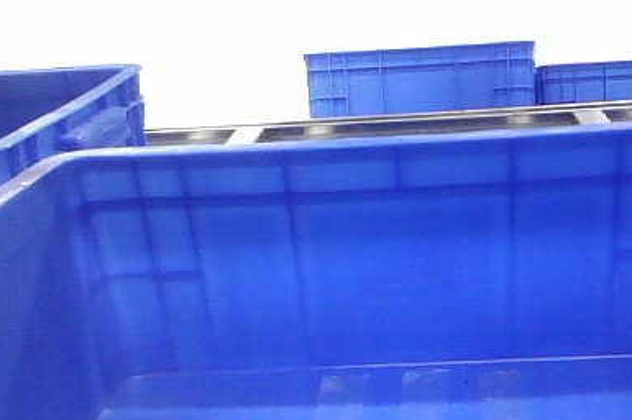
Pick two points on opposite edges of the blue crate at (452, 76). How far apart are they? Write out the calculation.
Physical size ≈ 41.5 cm
Edges: (309, 86), (533, 73)
Size in the image = √((533 − 309)² + (86 − 73)²) = 224 px
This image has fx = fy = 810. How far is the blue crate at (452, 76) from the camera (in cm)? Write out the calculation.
Distance from the camera = focal length × physical size ÷ size in the image = 810 × 41.5 ÷ 224 = 150.1 cm
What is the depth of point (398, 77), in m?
1.493
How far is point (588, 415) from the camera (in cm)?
49.0
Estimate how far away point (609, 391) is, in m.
0.510
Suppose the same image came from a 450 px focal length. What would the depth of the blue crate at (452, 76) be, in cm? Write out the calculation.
Distance from the camera = focal length × physical size ÷ size in the image = 450 × 41.5 ÷ 224 = 83.4 cm
